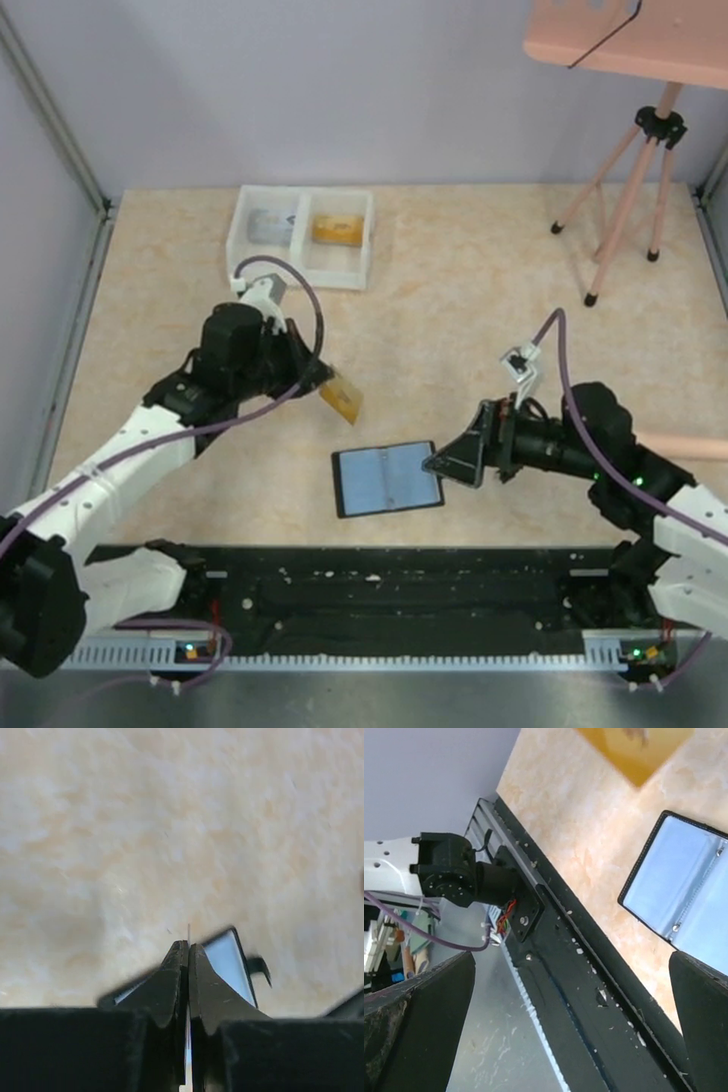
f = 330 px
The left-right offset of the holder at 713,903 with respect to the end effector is 111 millimetres to the right.
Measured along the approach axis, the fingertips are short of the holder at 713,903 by 93 millimetres.
